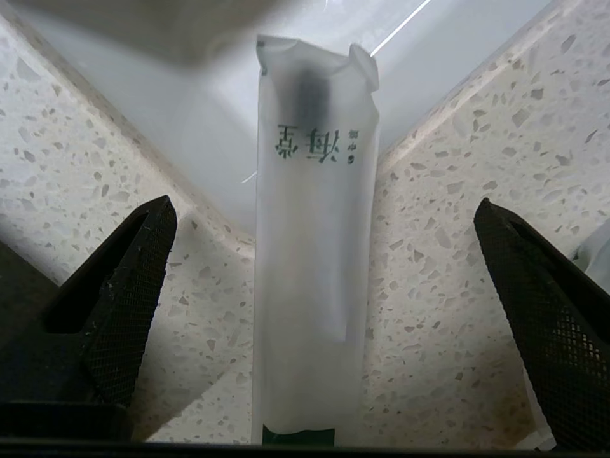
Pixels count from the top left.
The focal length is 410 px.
### does the long packet @ (315, 254) sit closer to the lens than the surface at (201, 331) does
Return a boolean.
true

### Could you figure out which of the surface at (469, 422) and the surface at (558, 31) is farther away?
surface at (469, 422)

### Please tell me the depth of the surface at (197, 356) as seen from the camera. (Unit: inches) Just the number.
6.0

### How far is the long packet @ (315, 254) located from the surface at (469, 422)? (Unit: inches) Just the number.
3.9

### Let me know the depth of the surface at (577, 235). (Unit: inches) Just the number.
5.4

### What is the distance between the camera and the surface at (112, 189)? (Unit: inches) Just the number.
5.3

